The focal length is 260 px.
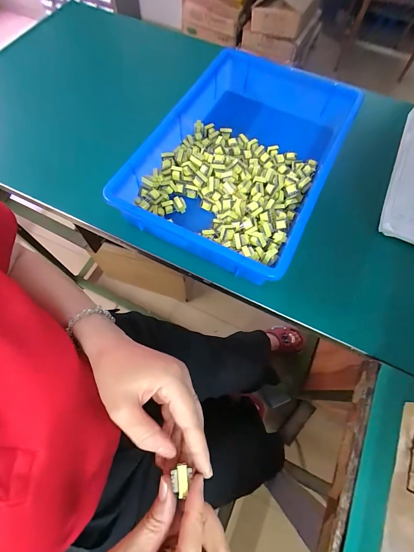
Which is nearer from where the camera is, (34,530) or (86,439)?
(34,530)

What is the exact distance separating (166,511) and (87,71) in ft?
2.844

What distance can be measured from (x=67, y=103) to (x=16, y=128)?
0.235 meters

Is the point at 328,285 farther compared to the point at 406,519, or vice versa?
the point at 328,285

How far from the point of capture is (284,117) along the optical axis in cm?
48.1

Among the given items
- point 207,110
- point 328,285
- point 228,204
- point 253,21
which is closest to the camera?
point 228,204

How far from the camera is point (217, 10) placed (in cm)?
139.8

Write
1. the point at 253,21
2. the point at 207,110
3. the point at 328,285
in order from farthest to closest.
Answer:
the point at 253,21
the point at 207,110
the point at 328,285

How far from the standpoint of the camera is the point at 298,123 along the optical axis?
0.475m

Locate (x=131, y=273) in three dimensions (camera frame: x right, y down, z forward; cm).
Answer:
(-29.1, -0.8, 97.5)

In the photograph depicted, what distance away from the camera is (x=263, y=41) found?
143.0 centimetres

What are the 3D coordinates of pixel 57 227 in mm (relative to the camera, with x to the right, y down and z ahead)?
(-340, -109, 577)

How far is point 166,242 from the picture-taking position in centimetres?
36.4

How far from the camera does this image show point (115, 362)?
22.3 cm

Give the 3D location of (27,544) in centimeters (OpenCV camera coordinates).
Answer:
(-11.7, 17.4, 15.6)

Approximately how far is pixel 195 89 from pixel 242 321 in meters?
0.787

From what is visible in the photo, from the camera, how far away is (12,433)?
16.6 centimetres

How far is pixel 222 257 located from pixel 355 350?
0.203m

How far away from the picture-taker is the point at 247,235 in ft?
1.084

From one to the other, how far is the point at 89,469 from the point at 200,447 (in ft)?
0.443

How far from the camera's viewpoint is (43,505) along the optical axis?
6.85 inches

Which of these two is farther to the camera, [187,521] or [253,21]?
[253,21]

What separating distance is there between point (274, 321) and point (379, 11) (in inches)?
74.26
